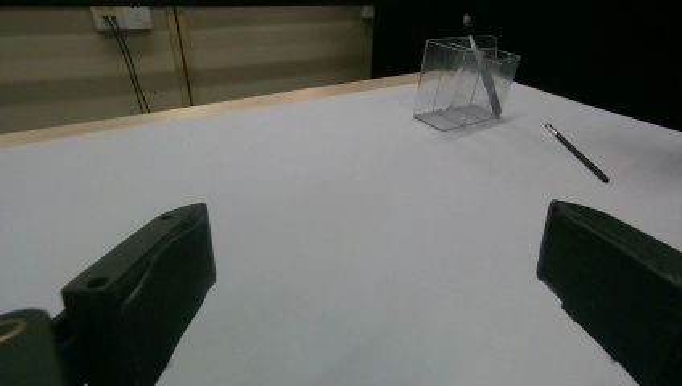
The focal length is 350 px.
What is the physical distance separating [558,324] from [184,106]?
1536mm

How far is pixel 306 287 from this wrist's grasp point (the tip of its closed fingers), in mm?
128

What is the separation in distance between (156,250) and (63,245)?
0.230 m

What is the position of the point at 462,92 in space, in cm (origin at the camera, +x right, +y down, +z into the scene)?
(14.8, -12.4, 42.7)

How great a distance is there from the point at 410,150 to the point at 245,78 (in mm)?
1359

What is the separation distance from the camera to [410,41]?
1329 millimetres

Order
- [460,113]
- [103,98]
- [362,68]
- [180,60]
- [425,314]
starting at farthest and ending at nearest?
[362,68] > [180,60] > [103,98] > [460,113] > [425,314]

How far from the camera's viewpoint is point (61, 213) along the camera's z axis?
0.267 m

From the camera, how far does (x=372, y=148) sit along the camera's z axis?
0.392m

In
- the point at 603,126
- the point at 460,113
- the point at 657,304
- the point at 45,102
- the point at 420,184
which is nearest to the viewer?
the point at 657,304

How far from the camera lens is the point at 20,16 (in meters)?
1.023

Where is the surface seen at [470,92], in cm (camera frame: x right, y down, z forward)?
(16.1, -12.6, 43.4)

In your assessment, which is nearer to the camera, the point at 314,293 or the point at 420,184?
the point at 314,293

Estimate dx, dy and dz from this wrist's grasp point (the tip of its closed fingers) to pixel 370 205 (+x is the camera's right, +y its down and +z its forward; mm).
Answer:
(16, 3, 190)

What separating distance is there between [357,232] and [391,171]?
10.4 cm

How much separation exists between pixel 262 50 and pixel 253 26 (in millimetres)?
109

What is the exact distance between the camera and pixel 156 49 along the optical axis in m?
1.287

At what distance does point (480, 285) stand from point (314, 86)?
1702 millimetres

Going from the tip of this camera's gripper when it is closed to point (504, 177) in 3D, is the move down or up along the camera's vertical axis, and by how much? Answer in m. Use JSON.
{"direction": "up", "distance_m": 0.024}

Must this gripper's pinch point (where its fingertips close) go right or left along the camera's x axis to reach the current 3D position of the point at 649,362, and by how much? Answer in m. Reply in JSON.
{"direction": "right", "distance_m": 0.046}

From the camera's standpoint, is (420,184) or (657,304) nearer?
(657,304)

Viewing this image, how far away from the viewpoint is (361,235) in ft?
0.886

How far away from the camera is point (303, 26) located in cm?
160.0

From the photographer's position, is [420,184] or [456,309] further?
[420,184]

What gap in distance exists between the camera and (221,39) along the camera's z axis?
141.7cm

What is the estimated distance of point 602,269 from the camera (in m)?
0.071

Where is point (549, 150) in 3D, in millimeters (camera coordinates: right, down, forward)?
(252, -52, 422)
